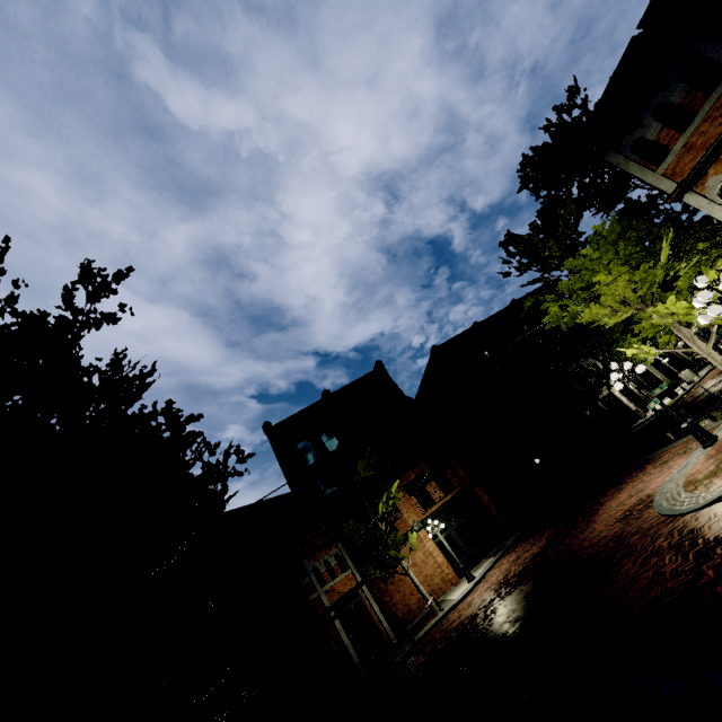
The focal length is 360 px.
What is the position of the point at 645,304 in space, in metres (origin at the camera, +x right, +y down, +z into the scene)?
(10.01, -2.00, 12.69)

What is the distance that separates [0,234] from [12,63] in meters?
37.2

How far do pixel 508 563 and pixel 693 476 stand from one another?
33.2 ft

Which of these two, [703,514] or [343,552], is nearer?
[703,514]

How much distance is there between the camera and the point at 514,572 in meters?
15.5

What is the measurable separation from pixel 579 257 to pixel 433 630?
17227 mm

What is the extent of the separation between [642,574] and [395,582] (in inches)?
662

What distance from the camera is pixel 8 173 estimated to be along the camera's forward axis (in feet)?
260

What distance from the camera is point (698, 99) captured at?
9.96 meters

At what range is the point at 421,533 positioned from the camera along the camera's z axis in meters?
23.0

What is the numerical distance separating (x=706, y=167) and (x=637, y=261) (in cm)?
295

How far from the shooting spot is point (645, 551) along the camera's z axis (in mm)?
8688

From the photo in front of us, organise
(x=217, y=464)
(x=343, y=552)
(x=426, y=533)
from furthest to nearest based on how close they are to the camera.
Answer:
(x=426, y=533), (x=343, y=552), (x=217, y=464)

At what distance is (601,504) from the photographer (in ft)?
49.8

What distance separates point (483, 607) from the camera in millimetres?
14281

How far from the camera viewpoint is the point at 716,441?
1140 cm

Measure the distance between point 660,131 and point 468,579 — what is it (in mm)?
20804

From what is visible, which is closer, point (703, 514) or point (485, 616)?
point (703, 514)

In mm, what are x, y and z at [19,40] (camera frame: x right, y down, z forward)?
(-74384, -69958, 78688)

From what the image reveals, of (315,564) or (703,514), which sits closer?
(703,514)

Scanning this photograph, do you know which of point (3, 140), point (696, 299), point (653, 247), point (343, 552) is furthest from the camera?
point (3, 140)

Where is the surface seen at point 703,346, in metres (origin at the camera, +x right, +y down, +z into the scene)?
(11.42, -0.47, 12.04)

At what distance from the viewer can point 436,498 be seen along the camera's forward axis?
23.2 m
